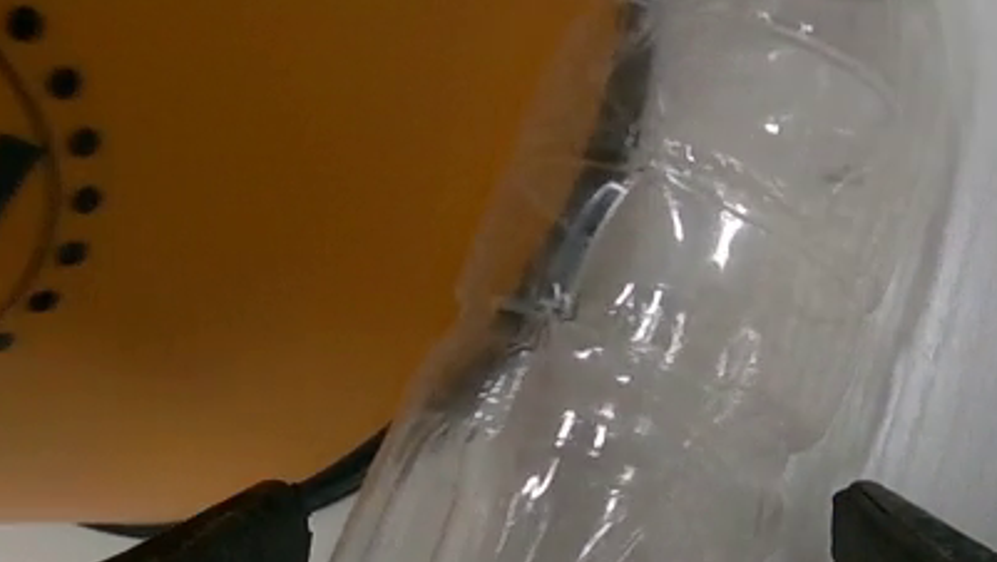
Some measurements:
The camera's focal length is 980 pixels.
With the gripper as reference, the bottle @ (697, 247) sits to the right.
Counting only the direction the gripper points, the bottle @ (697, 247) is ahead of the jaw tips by 0.06 m.
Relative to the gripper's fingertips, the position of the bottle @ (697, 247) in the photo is higher.
